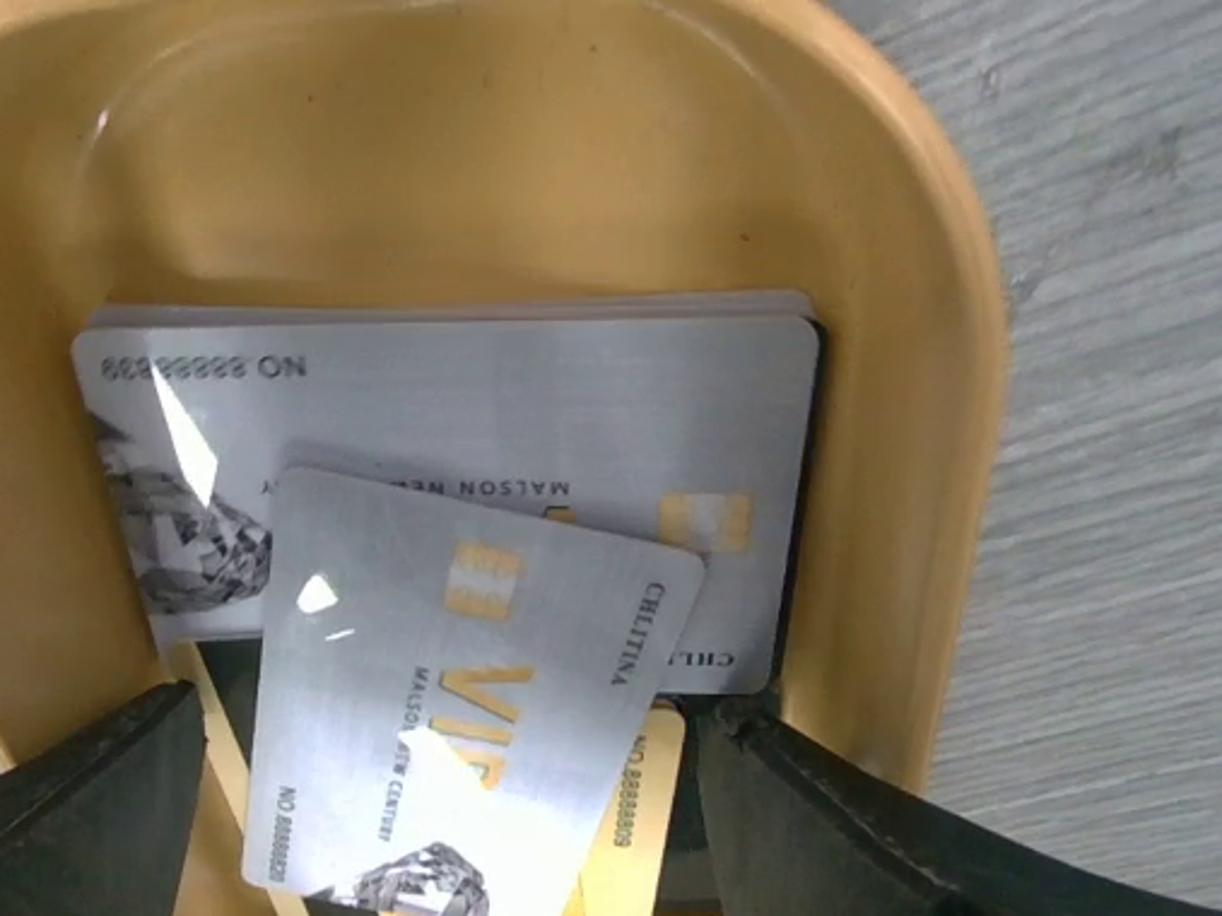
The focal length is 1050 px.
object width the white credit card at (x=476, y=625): 2 in
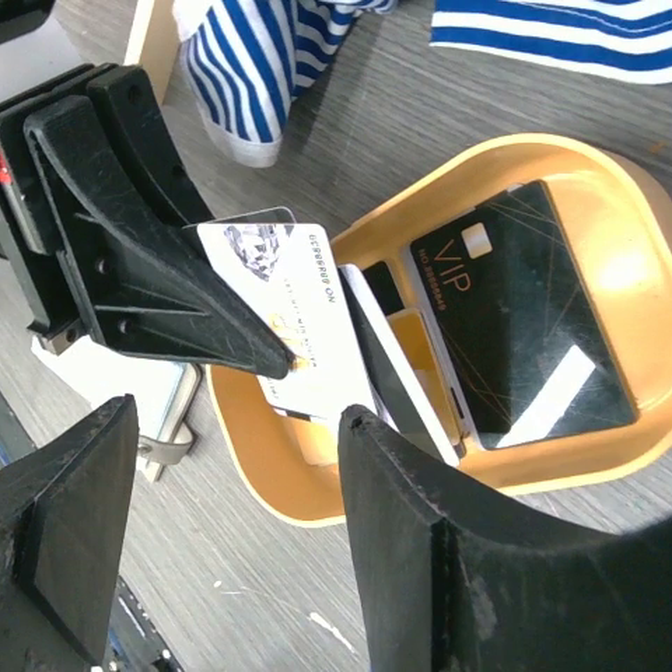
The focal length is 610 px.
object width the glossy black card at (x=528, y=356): 2 in
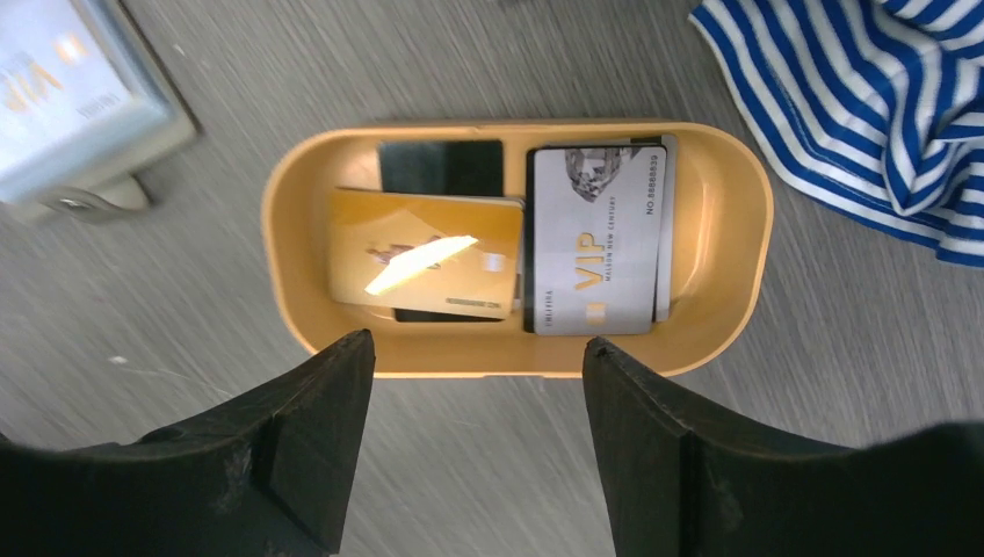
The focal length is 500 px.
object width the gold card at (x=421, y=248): 2 in
